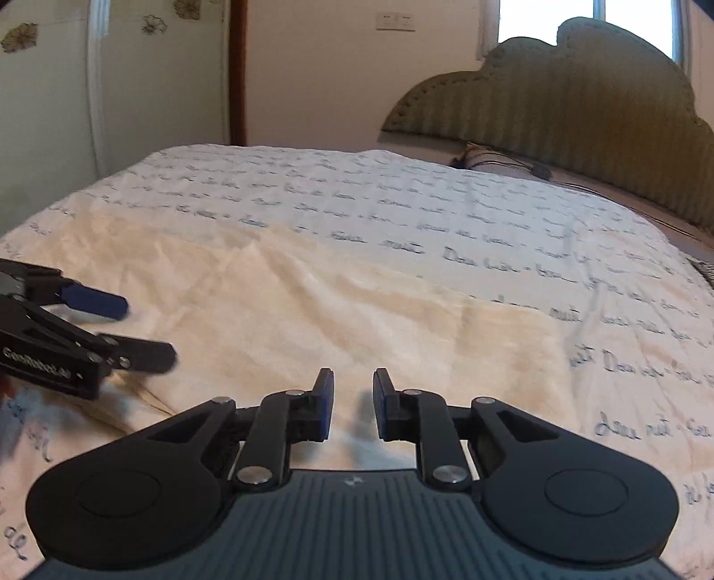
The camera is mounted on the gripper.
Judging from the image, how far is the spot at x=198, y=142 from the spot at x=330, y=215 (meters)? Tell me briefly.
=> Around 1.32 m.
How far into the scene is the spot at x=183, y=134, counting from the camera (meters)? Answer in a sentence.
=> I'd estimate 1.20 m.
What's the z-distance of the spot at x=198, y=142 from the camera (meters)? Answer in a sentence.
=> It's 1.32 m away.
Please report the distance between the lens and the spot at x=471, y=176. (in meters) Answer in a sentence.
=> The camera is 0.63 m from the spot at x=471, y=176.
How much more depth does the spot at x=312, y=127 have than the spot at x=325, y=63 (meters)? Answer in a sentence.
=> The spot at x=312, y=127 is farther by 0.20 m.
